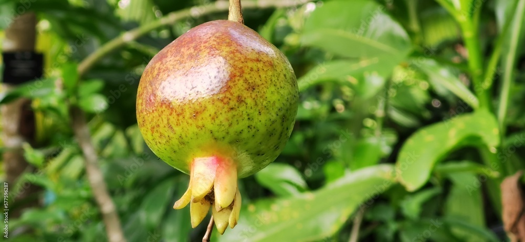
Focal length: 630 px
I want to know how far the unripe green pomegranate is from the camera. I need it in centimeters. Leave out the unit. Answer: 30
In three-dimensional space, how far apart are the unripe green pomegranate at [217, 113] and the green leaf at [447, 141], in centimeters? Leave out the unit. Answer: 35
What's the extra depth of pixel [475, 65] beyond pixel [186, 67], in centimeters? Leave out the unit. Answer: 37
